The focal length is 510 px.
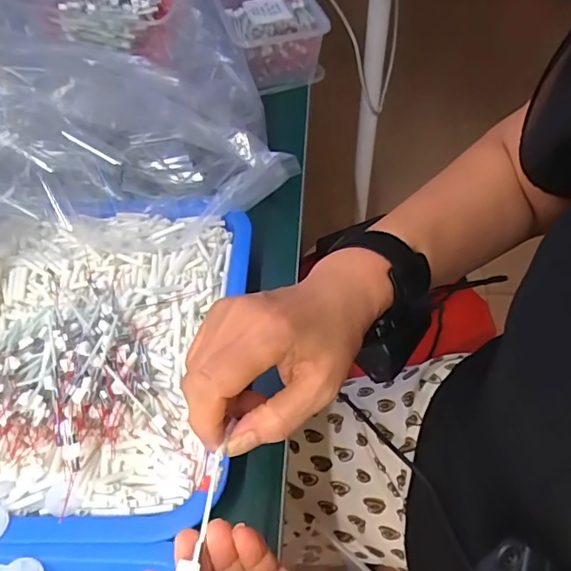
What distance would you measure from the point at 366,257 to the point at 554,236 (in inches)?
4.44

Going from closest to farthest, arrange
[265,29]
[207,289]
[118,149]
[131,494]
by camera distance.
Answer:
1. [131,494]
2. [207,289]
3. [118,149]
4. [265,29]

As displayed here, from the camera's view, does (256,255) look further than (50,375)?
Yes

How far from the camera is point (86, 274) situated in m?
0.43

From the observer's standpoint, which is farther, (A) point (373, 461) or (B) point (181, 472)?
(A) point (373, 461)

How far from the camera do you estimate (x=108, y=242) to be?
17.76 inches

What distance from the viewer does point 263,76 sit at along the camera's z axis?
0.65m

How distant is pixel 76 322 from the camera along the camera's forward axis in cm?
39.0

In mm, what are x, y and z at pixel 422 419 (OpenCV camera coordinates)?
(135, 132, 492)

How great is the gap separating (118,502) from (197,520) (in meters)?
0.05

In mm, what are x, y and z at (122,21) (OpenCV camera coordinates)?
(-150, -243, 496)

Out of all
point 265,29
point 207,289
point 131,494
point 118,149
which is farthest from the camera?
point 265,29

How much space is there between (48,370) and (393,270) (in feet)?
0.78

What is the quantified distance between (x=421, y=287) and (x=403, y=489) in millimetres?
235

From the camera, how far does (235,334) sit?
265 mm

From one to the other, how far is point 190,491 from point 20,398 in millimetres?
125

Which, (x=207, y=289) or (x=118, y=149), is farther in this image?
(x=118, y=149)

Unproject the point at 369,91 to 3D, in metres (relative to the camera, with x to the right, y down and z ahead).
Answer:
(0.155, -0.352, 0.952)

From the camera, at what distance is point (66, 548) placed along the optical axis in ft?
0.96

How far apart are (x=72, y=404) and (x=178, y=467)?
0.263 ft

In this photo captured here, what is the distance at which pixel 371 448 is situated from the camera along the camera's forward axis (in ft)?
1.61

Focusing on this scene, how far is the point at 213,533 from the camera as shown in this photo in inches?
9.34

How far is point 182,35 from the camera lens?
21.31 inches
